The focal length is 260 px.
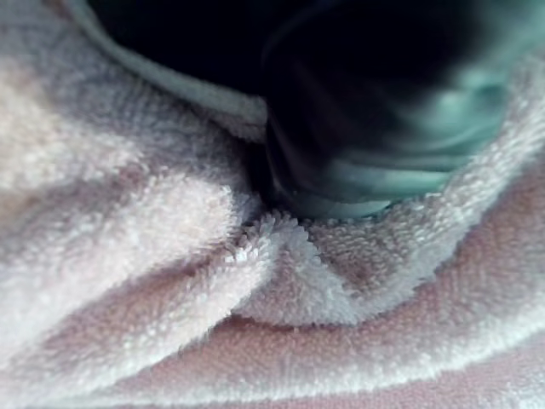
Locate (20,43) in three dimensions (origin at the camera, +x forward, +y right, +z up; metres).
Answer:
(0.066, -0.068, 0.045)

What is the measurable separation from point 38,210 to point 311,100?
7.8cm

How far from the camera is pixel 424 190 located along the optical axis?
2.72 inches

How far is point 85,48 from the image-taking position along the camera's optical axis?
7.4 centimetres

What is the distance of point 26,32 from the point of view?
0.218 ft

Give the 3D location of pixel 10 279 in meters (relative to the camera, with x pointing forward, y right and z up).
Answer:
(0.064, -0.068, -0.017)

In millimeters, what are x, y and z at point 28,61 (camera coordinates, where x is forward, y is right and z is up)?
(67, -67, 40)

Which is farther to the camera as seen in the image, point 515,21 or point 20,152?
point 20,152

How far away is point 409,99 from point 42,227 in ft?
0.307

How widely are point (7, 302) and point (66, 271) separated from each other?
0.015 m

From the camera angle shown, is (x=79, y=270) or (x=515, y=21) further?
(x=79, y=270)

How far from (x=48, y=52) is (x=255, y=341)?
0.326 feet

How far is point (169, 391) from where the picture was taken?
0.076m

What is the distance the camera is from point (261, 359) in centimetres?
7.5

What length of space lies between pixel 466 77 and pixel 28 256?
0.107 m

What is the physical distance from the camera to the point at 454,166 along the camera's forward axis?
6.4 centimetres

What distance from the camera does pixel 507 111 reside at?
6.5 cm

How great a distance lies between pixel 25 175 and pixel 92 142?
0.74 inches

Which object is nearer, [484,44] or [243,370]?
[484,44]

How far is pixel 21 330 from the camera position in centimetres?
6.7

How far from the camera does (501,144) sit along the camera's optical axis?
0.068m
